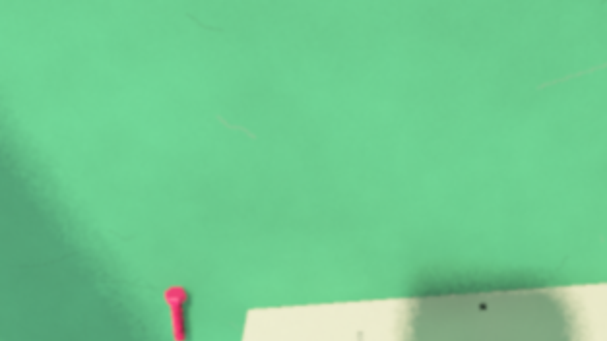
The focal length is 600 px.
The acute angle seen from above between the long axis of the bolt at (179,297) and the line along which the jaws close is 85°.
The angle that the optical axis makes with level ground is 55°.
